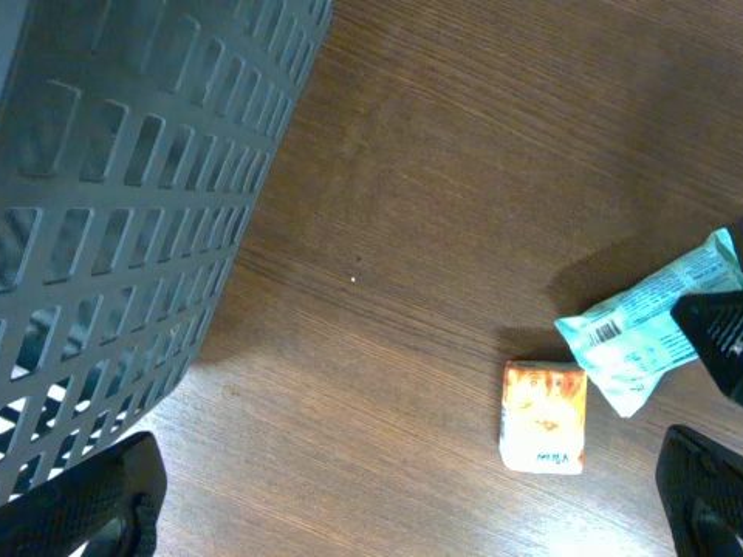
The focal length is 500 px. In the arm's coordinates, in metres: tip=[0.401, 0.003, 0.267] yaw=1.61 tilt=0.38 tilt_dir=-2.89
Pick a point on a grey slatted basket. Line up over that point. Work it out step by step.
Grey slatted basket: pixel (106, 105)
Spot straight below the gripper: (445, 296)
Gap right in the image ≈ -0.098 m
Gap up in the image ≈ 0.081 m
Image right, in the arm's axes = (cos(yaw), sin(yaw)) = (cos(1.61), sin(1.61)) = (-0.039, 0.999)
Image up, in the arm's axes = (-sin(yaw), cos(yaw)) = (-0.999, -0.039)
Move = gap right × image right + gap up × image up = -0.098 × (-0.039, 0.999) + 0.081 × (-0.999, -0.039) = (-0.077, -0.101) m
Goal = tip + move = (0.401, 0.003) + (-0.077, -0.101) = (0.324, -0.098) m
Length of the move = √((-0.077)² + (-0.101)²) = 0.127 m
Lined up already (within 0.02 m)? 0.127 ≥ 0.02, so no
